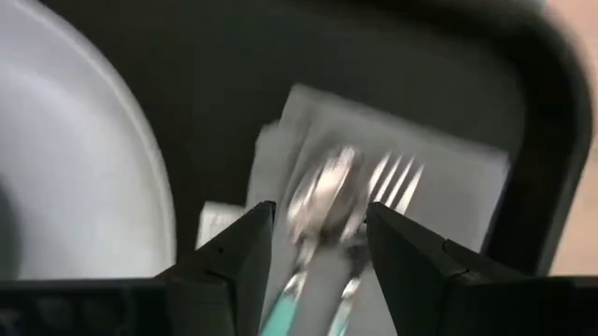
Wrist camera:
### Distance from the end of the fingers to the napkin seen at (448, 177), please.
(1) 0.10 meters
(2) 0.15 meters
(1) 0.10 meters

